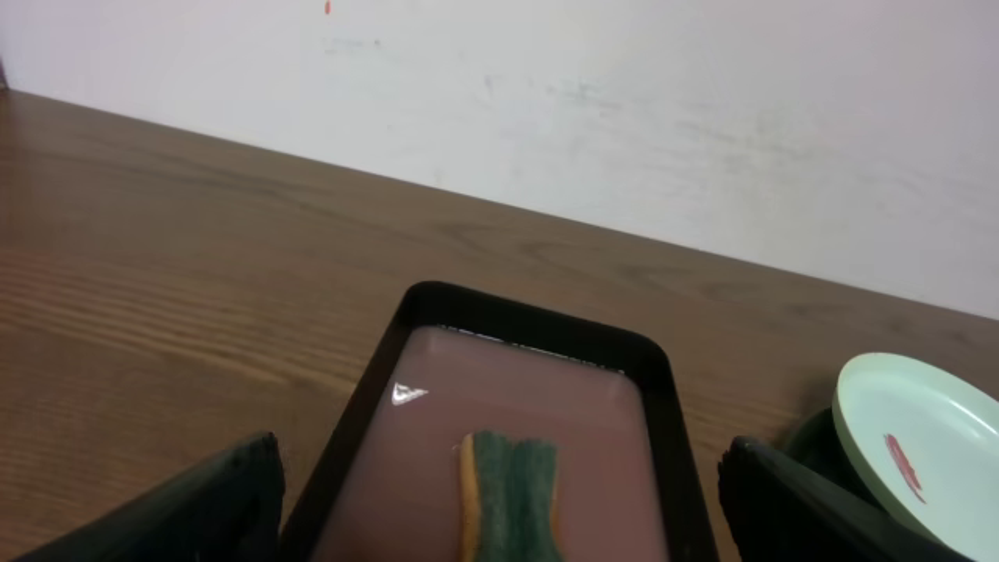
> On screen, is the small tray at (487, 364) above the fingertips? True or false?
true
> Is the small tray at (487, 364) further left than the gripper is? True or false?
true
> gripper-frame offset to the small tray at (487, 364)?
left: 1.1 cm; down: 14.0 cm; forward: 22.8 cm
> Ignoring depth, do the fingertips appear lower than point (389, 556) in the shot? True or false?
false
